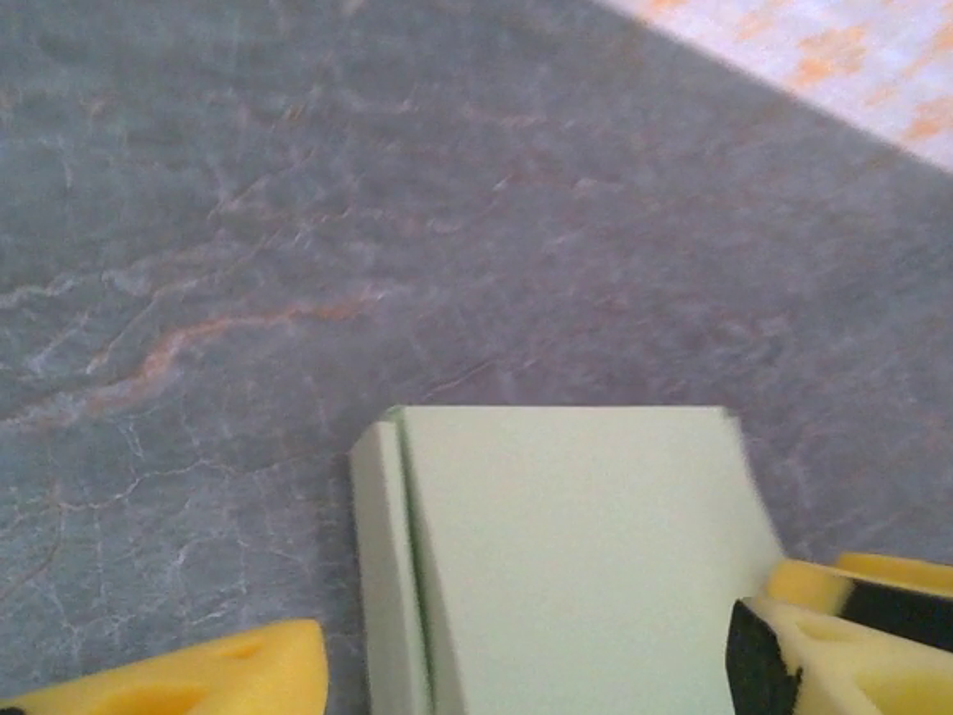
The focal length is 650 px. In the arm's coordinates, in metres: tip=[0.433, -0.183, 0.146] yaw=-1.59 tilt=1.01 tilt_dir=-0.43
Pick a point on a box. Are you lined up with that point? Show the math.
Box: at (573, 573)
Spot straight below the gripper: (305, 665)
Error right in the image ≈ 0.063 m
Error up in the image ≈ 0.024 m
Image right, in the arm's axes = (cos(yaw), sin(yaw)) = (cos(-1.59), sin(-1.59)) = (-0.019, -1.000)
Image up, in the arm's axes = (-sin(yaw), cos(yaw)) = (1.000, -0.019)
Move = error right · image right + error up · image up = 0.063 · (-0.019, -1.000) + 0.024 · (1.000, -0.019) = (0.023, -0.063) m
New position = tip + move = (0.433, -0.183) + (0.023, -0.063) = (0.456, -0.246) m
Distance to move = √(0.023² + (-0.063)²) = 0.067 m
Lined up (within 0.02 m)? 0.067 ≥ 0.02, so no
